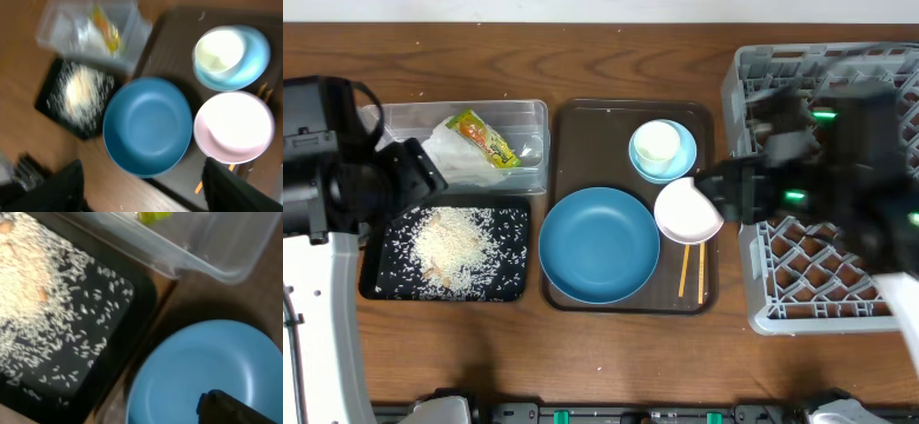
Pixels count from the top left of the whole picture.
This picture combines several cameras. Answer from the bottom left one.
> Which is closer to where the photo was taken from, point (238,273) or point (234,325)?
point (238,273)
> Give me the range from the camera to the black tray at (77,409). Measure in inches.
14.9 inches
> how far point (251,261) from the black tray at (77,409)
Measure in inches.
9.2 inches
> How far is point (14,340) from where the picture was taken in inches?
13.7 inches
